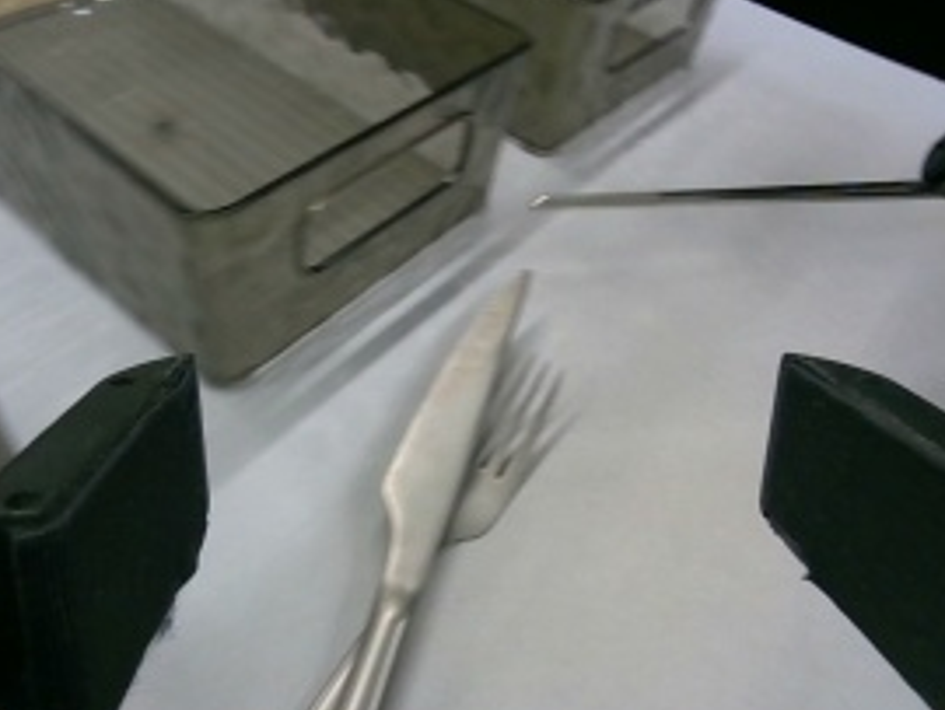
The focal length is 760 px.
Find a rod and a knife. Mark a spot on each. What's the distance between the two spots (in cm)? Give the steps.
Rod: pixel (750, 194), depth ~ 34.4 cm
Knife: pixel (446, 438), depth ~ 22.7 cm
Difference across the image ~ 17.1 cm
Depth difference = 34.4 - 22.7 = 11.7 cm
Distance = sqrt(difference across the image**2 + depth difference**2) = sqrt(17.1**2 + 11.7**2) = 20.7 cm
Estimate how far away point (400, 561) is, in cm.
20.5
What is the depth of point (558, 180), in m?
0.35
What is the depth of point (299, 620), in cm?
20.5
